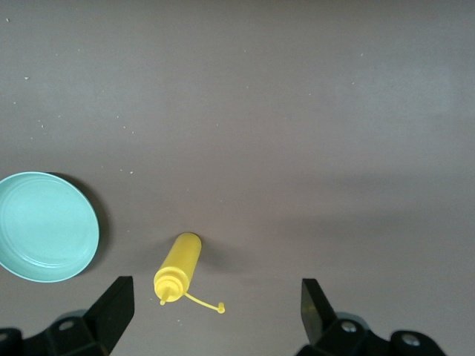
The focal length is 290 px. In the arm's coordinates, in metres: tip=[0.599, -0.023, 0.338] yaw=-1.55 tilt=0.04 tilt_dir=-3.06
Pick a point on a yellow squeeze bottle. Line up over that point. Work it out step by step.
Yellow squeeze bottle: at (172, 279)
Spot straight below the gripper: (230, 183)
Offset right in the picture ≈ -0.076 m
Offset up in the picture ≈ -0.101 m
Picture right, in the arm's axes = (cos(yaw), sin(yaw)) = (cos(-1.55), sin(-1.55)) = (0.021, -1.000)
Picture up, in the arm's axes = (-sin(yaw), cos(yaw)) = (1.000, 0.021)
Move = offset right × picture right + offset up × picture up = -0.076 × (0.021, -1.000) + (-0.101) × (1.000, 0.021) = (-0.103, 0.074) m
Goal = tip + move = (0.599, -0.023) + (-0.103, 0.074) = (0.496, 0.051) m
Length of the move = √((-0.103)² + 0.074²) = 0.127 m
Lined up already (within 0.02 m)? 0.127 ≥ 0.02, so no
